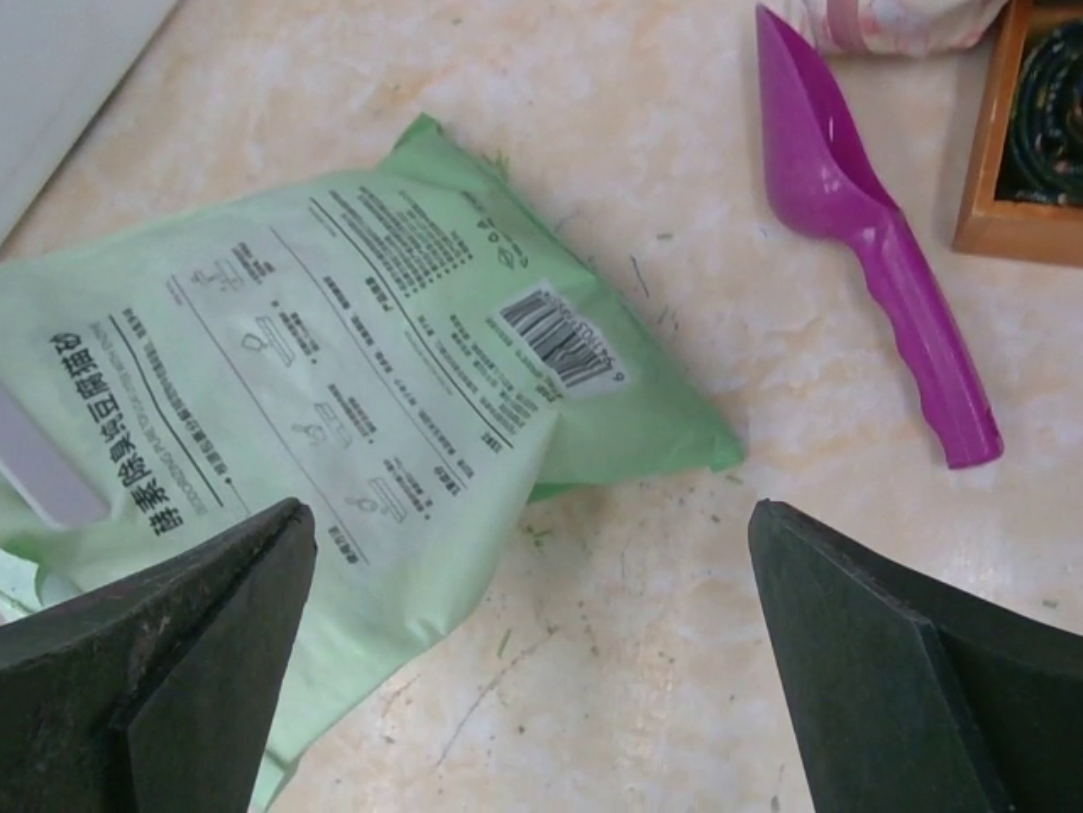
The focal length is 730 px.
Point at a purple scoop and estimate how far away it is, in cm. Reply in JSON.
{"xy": [833, 204], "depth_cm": 31.6}
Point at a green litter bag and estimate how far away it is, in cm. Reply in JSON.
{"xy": [339, 342], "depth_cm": 32.2}
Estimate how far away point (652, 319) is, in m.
0.383
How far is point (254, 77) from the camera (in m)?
0.503
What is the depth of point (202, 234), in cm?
34.7
